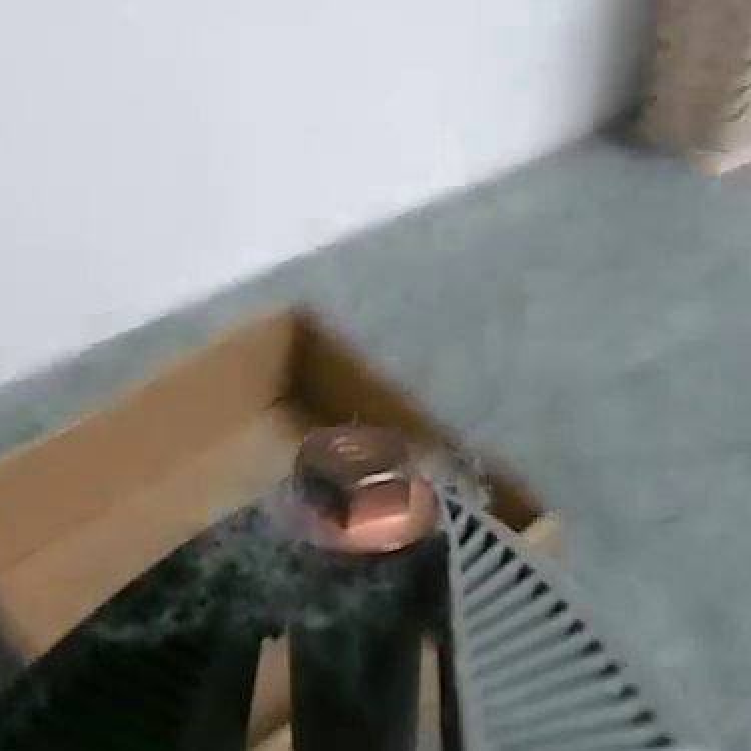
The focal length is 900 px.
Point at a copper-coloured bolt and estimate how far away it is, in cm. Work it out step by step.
Location: (373, 507)
Edge pixels: (337, 427), (392, 549)
Apparent span = sqrt((392 - 337)^2 + (549 - 427)^2) = 134 px
Physical span: about 1.8 cm
Distance from the camera = focal length * physical span / apparent span = 900 * 1.8 / 134 = 12.1 cm
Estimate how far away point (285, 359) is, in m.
0.397
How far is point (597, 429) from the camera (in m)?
0.396
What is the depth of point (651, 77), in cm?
56.9
